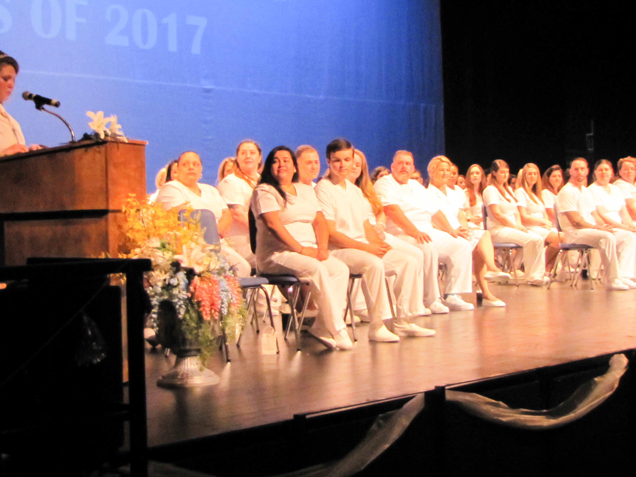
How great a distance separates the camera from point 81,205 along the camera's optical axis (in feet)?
10.0

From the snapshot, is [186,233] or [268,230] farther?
[268,230]

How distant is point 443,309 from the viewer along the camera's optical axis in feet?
19.1

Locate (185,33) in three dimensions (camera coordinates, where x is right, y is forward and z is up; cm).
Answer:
(-104, 635, 161)

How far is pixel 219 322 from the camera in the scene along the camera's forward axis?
3.50 metres

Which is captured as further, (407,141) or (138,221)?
(407,141)

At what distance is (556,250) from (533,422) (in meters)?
5.75

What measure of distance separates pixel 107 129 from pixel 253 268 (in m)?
2.35

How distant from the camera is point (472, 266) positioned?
19.9 ft

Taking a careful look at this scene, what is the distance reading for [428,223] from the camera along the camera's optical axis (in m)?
6.18

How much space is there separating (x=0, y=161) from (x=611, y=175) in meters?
6.29

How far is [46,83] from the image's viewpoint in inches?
223

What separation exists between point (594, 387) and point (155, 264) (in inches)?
70.3

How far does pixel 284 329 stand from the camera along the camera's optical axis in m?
4.96

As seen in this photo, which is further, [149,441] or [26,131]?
[26,131]

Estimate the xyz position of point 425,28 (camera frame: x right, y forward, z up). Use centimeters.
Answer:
(111, 823, 217)

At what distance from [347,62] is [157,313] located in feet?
15.1

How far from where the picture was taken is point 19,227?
125 inches

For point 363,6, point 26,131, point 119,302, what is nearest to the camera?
point 119,302

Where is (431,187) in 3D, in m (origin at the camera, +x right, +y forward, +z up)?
(0.91, 6.45, 0.41)

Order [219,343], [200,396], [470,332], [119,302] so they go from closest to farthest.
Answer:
[119,302] → [200,396] → [219,343] → [470,332]

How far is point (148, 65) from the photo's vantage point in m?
6.16

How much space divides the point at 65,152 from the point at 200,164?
2143 millimetres
